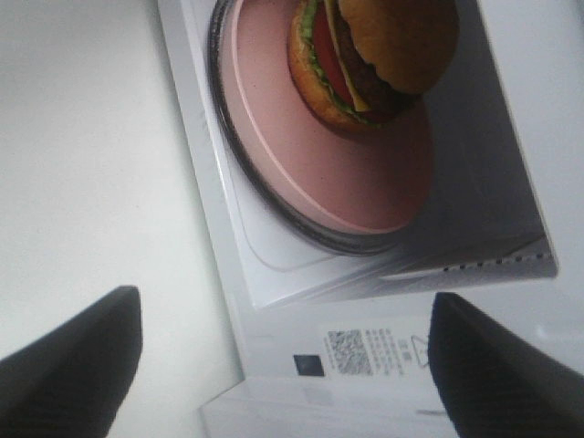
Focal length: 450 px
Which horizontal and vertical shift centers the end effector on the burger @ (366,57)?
0.055 m to the right, 0.053 m up.
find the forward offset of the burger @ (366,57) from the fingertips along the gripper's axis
Approximately 0.222 m.
